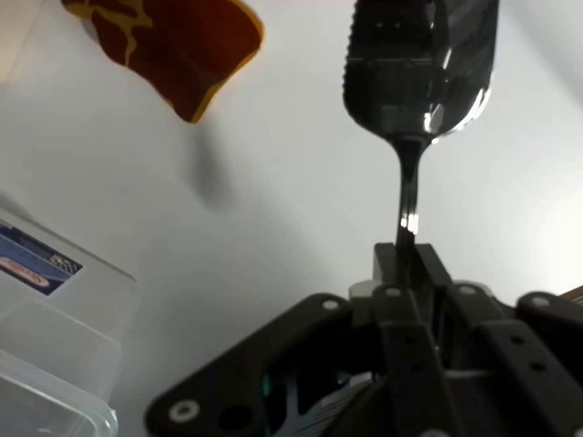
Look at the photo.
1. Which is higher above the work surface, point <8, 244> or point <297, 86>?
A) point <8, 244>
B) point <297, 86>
A) point <8, 244>
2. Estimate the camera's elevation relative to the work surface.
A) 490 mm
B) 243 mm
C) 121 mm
B) 243 mm
